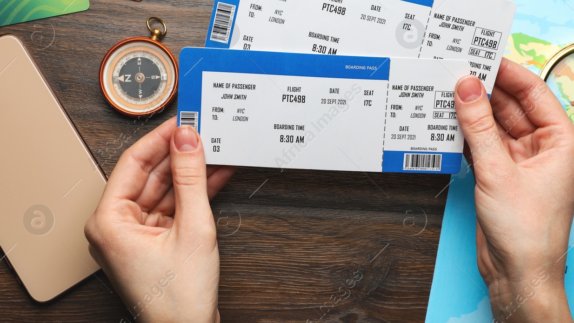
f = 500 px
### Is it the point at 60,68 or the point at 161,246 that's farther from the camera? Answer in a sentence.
Ranking the point at 60,68 and the point at 161,246 by depth, the farther comes out as the point at 60,68.

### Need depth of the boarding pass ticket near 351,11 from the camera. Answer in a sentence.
From the look of it, the boarding pass ticket near 351,11 is 294 mm from the camera.

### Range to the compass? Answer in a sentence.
The picture puts the compass at a depth of 308 mm.

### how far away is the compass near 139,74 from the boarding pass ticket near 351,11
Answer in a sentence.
The real-world distance between the boarding pass ticket near 351,11 and the compass near 139,74 is approximately 134 mm.

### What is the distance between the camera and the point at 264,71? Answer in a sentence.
The camera sees the point at 264,71 at a depth of 286 mm.

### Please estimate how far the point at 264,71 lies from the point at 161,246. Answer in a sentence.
The actual distance between the point at 264,71 and the point at 161,246 is close to 109 mm.

